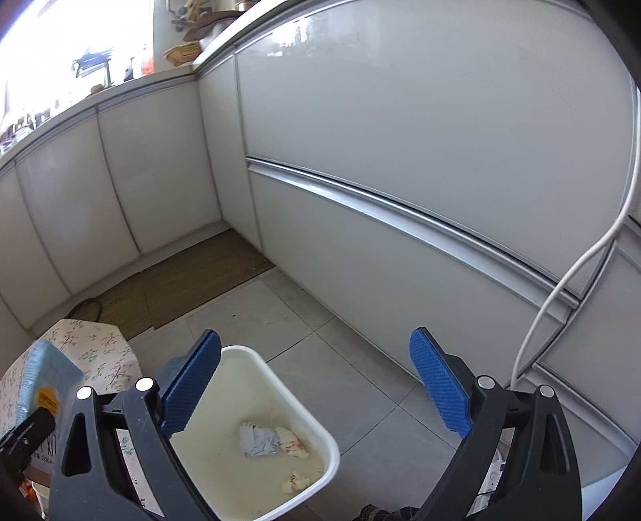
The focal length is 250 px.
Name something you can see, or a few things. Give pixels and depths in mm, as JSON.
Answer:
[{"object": "bin", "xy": [321, 433], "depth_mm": 217}]

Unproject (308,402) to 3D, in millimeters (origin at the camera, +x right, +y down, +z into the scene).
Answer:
(-14, 302, 483)

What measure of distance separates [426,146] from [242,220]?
2.274ft

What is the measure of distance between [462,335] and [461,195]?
19.1 centimetres

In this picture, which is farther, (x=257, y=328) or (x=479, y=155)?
(x=257, y=328)

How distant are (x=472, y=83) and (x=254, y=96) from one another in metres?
0.446

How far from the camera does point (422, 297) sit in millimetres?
331

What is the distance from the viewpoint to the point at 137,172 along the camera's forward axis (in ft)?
2.259

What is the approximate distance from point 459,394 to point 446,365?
15mm

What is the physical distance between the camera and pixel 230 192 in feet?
2.652

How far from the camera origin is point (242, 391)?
35.1 centimetres

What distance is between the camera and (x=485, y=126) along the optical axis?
0.166 m

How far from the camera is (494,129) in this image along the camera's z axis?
0.525ft

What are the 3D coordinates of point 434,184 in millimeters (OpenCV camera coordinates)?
(134, -91, 246)

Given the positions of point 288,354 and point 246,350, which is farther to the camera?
point 288,354

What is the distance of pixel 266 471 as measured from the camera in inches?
13.31

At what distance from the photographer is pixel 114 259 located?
29.79 inches

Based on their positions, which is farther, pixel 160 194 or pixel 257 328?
pixel 160 194
